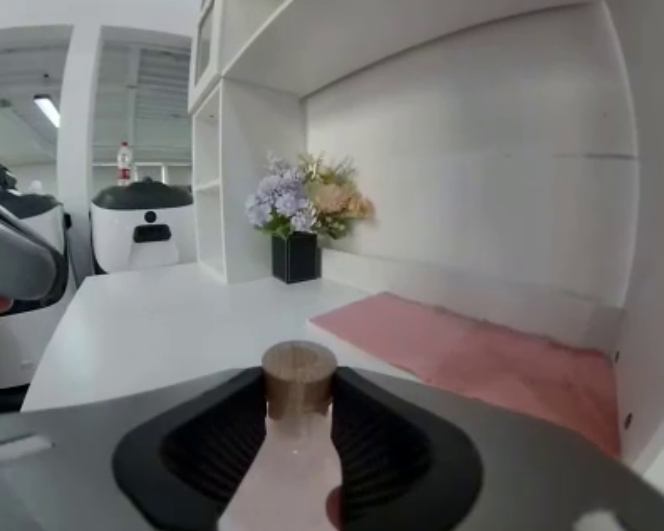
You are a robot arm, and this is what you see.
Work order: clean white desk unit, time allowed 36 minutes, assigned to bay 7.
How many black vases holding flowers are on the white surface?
One
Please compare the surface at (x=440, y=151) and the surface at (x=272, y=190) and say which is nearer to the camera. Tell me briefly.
That would be the surface at (x=440, y=151).
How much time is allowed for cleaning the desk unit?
36 minutes
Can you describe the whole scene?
A gripper with black fingers holds an object with a brown, wood-like top over a white desk with shelving. A black vase of purple and peach flowers stands on the desk, and a pink cloth lies to the right. White machines with dark tops are visible in the background on the left.
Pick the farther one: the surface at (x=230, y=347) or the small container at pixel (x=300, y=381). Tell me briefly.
The surface at (x=230, y=347) is the more distant one.
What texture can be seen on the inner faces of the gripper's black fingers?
They are lined with fine parallel ridges.
